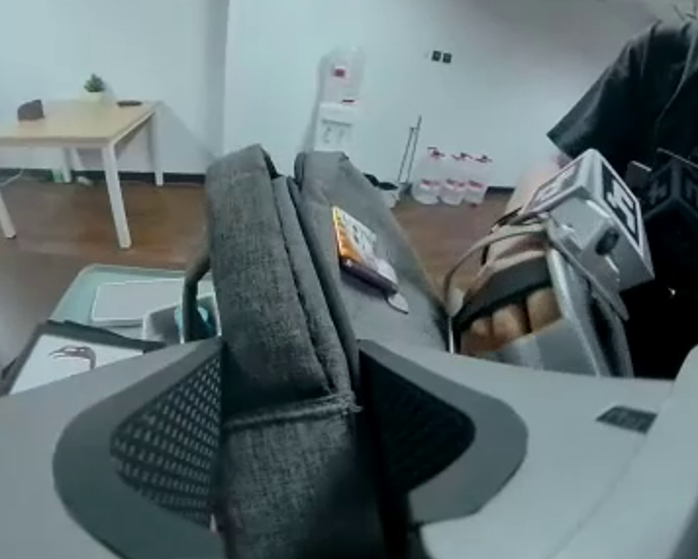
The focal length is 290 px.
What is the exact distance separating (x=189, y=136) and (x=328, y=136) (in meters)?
1.13

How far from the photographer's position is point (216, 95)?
176.6cm

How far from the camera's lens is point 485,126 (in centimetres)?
276.1

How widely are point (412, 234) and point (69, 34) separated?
3.22 m

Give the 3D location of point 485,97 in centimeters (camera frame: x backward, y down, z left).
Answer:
(-253.7, -171.1, -145.7)

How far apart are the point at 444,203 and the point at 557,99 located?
1.97 metres

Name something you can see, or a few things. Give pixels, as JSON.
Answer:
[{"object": "padded grey strap", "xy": [275, 318]}]

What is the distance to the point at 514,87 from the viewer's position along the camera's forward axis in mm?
2557

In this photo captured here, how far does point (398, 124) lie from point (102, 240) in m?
2.57

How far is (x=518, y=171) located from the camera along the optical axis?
10.864 ft

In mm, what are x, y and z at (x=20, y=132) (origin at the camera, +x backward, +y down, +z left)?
(-861, -649, 1759)

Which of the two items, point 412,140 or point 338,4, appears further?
point 412,140

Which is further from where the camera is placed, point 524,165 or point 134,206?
point 524,165

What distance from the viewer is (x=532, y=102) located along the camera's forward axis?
108.32 inches

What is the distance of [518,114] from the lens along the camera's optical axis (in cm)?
279.3

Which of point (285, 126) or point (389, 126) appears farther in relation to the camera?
point (389, 126)

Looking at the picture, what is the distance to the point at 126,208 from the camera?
5.790ft

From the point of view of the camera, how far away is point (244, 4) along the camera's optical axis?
1270 millimetres
